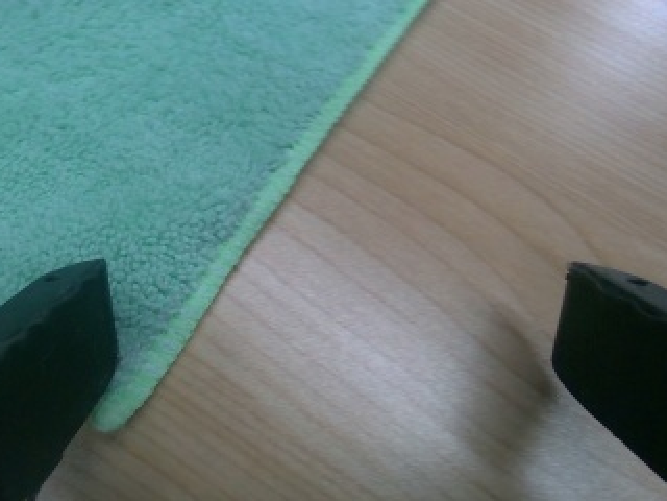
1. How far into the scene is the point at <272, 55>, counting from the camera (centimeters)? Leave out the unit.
13.4
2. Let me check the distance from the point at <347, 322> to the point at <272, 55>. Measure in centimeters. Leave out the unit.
8.3
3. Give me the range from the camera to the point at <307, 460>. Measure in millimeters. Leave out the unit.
94
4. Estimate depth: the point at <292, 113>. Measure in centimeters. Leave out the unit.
12.6
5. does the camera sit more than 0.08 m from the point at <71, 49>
yes
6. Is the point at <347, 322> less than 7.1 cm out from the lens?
no
